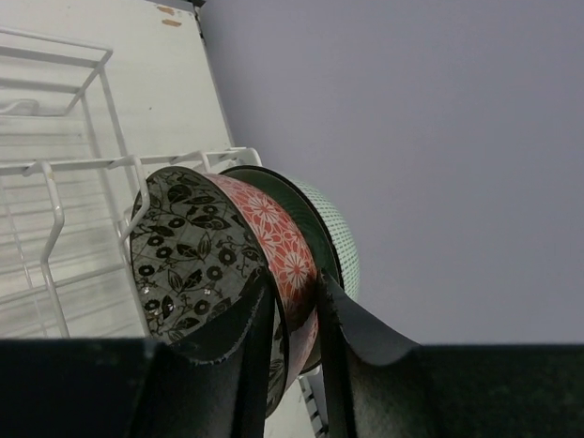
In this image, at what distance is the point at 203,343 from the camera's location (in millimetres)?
75

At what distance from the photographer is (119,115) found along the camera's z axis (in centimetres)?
45.5

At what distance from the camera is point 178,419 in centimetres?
4.7

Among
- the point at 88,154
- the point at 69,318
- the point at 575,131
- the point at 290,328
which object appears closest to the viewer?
the point at 290,328

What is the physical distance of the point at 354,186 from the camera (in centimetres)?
49.7

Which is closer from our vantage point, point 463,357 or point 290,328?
point 463,357

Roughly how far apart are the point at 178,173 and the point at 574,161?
0.36 metres

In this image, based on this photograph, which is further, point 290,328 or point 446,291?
point 446,291

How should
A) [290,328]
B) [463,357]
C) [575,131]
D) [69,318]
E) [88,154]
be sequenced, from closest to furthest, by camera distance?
[463,357], [290,328], [575,131], [69,318], [88,154]

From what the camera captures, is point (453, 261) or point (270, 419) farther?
point (270, 419)

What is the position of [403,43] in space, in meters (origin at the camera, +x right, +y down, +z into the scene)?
(0.129, -0.203, 0.424)

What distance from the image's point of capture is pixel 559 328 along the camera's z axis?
372 mm

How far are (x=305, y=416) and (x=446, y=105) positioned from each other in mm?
477

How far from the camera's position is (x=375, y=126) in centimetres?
46.4

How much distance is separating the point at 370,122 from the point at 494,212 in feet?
0.60

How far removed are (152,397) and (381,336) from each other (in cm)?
5.3

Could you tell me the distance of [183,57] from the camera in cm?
54.3

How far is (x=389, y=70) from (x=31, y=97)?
0.40 metres

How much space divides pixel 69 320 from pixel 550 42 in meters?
0.54

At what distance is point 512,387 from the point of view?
0.100 feet

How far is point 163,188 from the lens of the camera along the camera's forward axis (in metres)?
0.19

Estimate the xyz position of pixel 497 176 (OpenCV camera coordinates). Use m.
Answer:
(0.218, -0.045, 0.387)

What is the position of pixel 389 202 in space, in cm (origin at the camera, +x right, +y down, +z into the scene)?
(12.4, -2.2, 47.0)
